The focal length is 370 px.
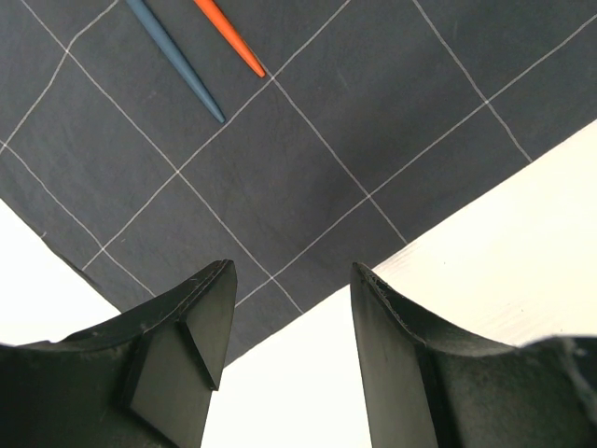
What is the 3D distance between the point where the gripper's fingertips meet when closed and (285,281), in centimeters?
11.1

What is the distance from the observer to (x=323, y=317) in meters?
0.265

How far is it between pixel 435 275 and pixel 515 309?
0.194ft

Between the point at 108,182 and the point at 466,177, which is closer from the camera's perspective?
the point at 466,177

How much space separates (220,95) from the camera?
0.750 feet

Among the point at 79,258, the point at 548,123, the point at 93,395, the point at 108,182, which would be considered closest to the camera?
the point at 93,395

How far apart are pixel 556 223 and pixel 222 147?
8.49 inches

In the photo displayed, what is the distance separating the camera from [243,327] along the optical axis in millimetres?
274

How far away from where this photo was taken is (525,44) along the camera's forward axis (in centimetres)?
19.8

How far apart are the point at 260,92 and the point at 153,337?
0.610ft

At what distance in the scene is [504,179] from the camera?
0.724 feet

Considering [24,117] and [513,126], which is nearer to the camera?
[513,126]

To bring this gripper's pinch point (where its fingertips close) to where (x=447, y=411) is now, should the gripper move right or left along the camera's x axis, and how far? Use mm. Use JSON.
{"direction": "right", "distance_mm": 26}

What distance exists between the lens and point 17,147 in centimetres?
25.6

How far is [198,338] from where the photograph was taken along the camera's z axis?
0.098 metres

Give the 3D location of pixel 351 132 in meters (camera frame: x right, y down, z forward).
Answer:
(0.030, -0.059, 0.224)

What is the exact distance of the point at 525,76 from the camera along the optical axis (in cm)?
20.2

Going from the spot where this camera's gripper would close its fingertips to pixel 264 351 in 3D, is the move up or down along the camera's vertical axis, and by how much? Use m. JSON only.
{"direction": "down", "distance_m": 0.079}

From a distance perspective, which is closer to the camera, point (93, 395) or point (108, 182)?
point (93, 395)

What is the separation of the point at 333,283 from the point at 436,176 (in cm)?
9.7

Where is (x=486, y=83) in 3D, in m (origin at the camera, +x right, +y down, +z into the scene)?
(0.105, -0.082, 0.206)

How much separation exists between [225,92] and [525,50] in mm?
174

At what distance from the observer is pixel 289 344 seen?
276 mm

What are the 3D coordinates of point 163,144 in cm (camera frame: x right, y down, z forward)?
(-9.2, -5.5, 24.0)

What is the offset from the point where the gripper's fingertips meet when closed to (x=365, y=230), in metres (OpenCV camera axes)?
(0.046, -0.015, 0.091)

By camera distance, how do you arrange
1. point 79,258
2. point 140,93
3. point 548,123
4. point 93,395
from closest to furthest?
point 93,395 → point 548,123 → point 140,93 → point 79,258

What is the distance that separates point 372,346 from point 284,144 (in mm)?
163
